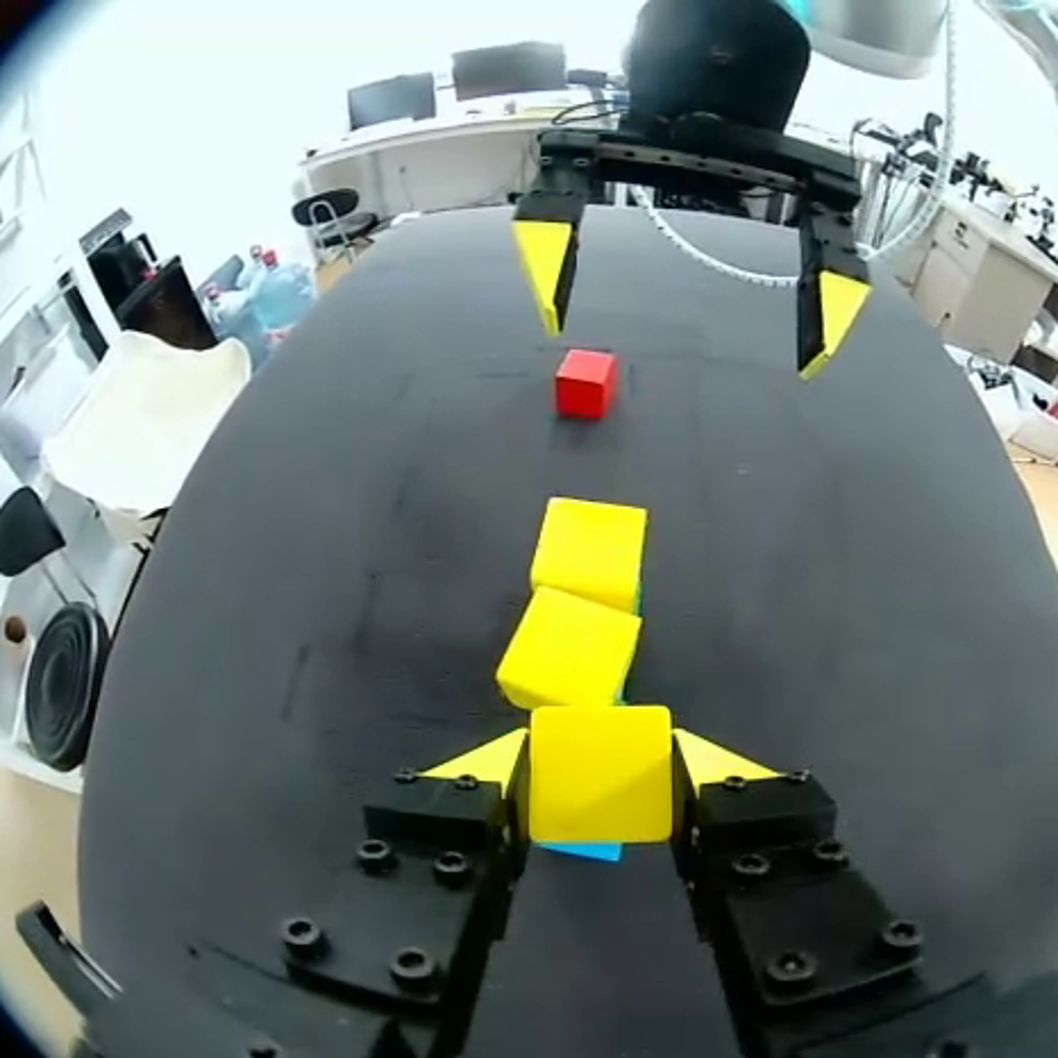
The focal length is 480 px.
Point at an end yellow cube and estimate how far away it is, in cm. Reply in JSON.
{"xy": [589, 546], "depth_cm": 14.4}
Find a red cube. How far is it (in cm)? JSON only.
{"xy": [589, 373], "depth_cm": 27.3}
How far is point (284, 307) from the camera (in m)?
1.39
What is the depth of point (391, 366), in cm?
32.9
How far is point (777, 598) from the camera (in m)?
0.23
